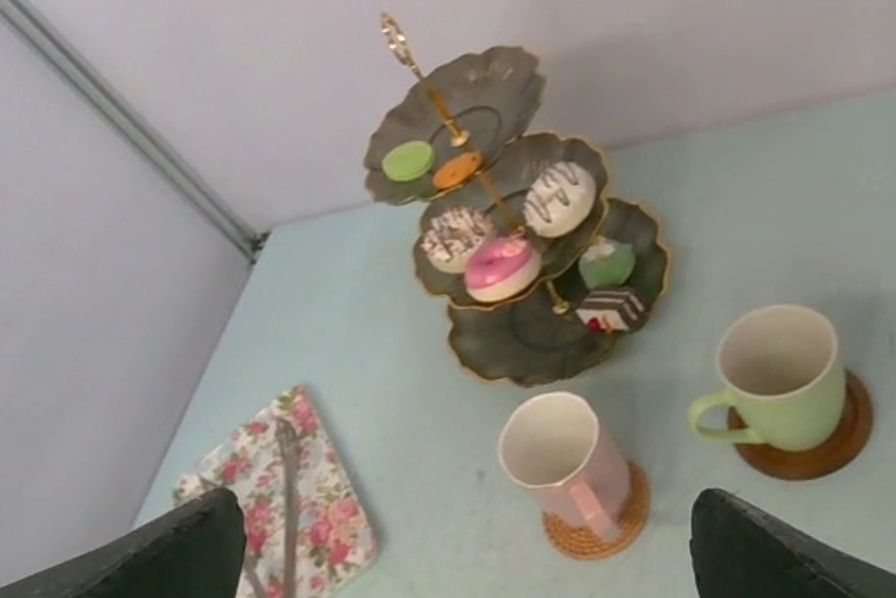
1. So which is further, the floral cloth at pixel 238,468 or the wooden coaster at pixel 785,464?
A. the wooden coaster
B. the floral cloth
B.
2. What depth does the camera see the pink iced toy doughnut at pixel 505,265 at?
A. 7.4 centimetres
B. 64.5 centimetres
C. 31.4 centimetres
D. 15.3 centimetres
B.
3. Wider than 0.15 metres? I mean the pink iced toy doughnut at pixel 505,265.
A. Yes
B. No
B.
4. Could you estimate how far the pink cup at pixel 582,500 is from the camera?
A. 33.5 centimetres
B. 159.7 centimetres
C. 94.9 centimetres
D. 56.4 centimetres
D.
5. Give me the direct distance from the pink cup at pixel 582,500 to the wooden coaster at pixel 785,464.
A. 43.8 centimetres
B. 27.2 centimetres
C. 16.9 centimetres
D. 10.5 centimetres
C.
